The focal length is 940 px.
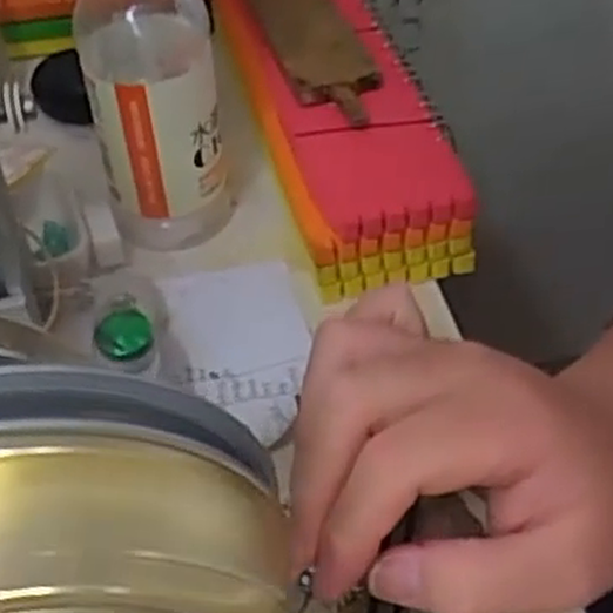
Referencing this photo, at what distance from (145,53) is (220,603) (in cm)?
28.5

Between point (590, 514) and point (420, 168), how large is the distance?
0.196 meters

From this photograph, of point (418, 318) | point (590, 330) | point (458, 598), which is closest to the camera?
point (458, 598)

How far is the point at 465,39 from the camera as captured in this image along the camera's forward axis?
76.4cm

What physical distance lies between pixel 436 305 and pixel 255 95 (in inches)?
5.87

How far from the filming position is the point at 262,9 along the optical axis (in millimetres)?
533

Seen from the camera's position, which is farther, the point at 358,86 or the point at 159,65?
the point at 358,86

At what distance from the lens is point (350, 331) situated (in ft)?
1.087

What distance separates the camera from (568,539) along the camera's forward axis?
30.9 centimetres

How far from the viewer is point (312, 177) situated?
0.464m

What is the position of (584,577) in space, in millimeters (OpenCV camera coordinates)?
(88, 86, 311)

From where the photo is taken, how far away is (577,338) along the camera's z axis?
3.528 ft

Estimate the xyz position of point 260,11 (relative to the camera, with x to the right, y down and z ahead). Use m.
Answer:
(-0.027, -0.172, 0.534)

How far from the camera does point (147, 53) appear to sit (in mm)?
411

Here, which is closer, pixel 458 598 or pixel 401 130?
pixel 458 598

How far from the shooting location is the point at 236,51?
523 millimetres

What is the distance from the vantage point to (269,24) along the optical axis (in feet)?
1.714

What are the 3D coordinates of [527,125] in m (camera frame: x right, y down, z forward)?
(0.205, -0.168, 0.864)

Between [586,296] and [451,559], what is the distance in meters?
0.783

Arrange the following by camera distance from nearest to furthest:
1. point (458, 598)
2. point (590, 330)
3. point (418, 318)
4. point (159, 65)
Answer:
point (458, 598) < point (418, 318) < point (159, 65) < point (590, 330)

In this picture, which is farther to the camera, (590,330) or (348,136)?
(590,330)

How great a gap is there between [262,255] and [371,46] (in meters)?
0.135

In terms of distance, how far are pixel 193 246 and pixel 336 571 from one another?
23.2 cm
